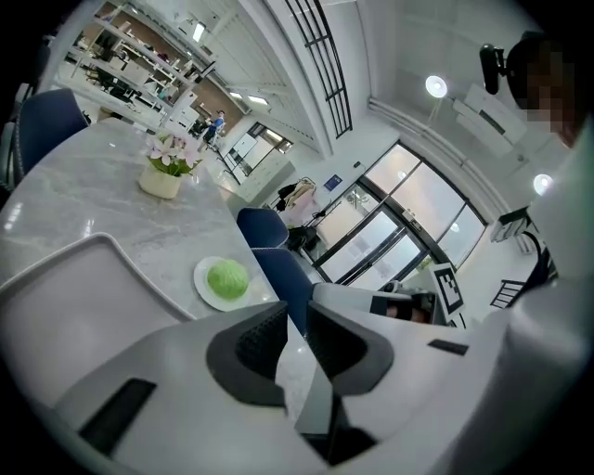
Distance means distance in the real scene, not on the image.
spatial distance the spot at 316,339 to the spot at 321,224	11.8 ft
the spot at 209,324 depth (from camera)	0.2 ft
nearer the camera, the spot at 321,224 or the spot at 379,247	The spot at 379,247
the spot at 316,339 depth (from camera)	0.3 ft
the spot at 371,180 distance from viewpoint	11.0 ft
